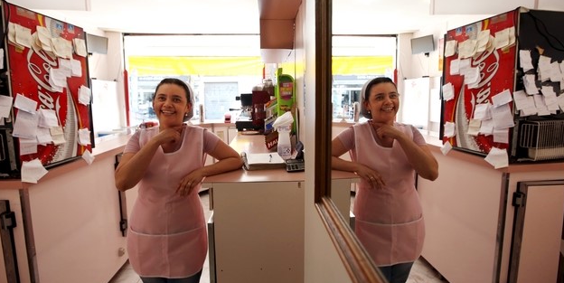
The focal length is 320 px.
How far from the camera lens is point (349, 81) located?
2.84 ft

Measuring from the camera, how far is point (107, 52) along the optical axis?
192 inches

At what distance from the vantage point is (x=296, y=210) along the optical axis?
167cm

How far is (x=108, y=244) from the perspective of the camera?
258 centimetres

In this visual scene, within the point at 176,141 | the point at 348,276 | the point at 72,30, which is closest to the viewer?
the point at 348,276

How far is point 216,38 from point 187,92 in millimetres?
4264

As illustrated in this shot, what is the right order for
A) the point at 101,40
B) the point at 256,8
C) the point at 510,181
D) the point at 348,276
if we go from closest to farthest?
1. the point at 510,181
2. the point at 348,276
3. the point at 256,8
4. the point at 101,40

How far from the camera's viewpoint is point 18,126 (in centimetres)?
168

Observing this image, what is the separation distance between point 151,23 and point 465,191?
4892mm

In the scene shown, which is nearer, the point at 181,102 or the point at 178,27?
the point at 181,102

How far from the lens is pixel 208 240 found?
1696mm

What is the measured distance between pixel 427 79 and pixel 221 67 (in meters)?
5.45

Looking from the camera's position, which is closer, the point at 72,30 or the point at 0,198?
the point at 0,198

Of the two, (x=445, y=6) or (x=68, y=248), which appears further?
(x=68, y=248)

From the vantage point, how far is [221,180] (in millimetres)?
1617

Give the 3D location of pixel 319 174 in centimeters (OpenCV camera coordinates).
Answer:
(12, 11, 108)

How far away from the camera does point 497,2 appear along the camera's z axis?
0.39m

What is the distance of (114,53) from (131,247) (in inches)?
173

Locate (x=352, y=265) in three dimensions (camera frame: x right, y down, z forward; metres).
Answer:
(0.15, 0.26, 0.69)

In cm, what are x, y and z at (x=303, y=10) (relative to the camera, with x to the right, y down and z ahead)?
(14, -83, 206)

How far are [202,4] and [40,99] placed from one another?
229 cm

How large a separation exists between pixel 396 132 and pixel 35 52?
2.02m

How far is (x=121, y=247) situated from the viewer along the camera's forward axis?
9.16 feet
